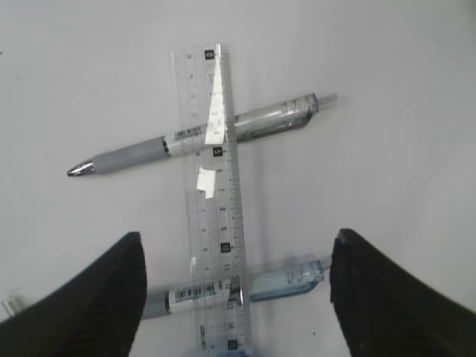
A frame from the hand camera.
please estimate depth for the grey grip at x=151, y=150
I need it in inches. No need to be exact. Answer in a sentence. The grey grip at x=151, y=150 lies at roughly 8 inches from the camera.
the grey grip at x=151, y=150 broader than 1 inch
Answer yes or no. No
